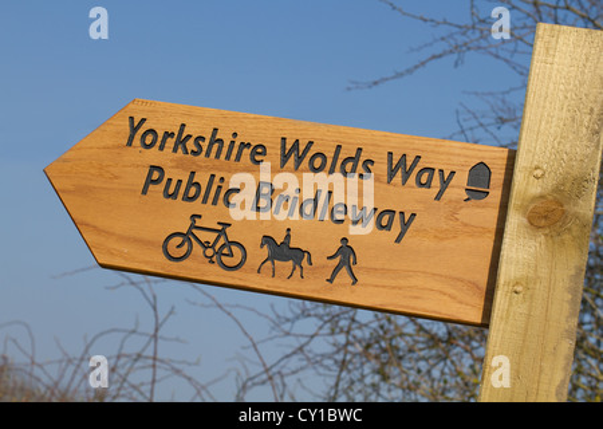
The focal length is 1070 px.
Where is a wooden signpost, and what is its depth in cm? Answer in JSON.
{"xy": [291, 208], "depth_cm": 123.3}
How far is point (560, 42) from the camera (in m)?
1.217
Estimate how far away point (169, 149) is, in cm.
126.9
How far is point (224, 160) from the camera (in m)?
1.257
